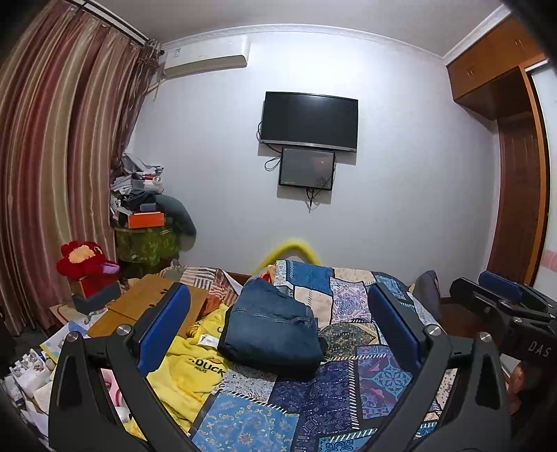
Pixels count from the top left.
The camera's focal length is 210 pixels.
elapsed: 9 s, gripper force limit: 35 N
Input: How far from the camera would you say the dark wall-mounted television at (309, 120) is? Answer in a sentence.
Output: The camera's distance to the dark wall-mounted television at (309, 120) comes out to 1.44 meters.
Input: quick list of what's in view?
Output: bed, patchwork quilt, dark cushion, yellow cloth, cardboard box, striped curtain, two screens, air conditioner, gripper
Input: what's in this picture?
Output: A wrist-camera view of a cluttered bedroom, with black gripper fingers in front of a bed covered in a patchwork quilt and two dark screens on the far wall.
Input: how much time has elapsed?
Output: 9 s have elapsed.
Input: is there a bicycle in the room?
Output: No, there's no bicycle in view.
Input: Please identify which of the patchwork quilt at (348, 392) and the point at (149, 302) is nearest the camera. Answer in a sentence.
Output: From the camera's viewpoint, the closer of the patchwork quilt at (348, 392) and the point at (149, 302) is the patchwork quilt.
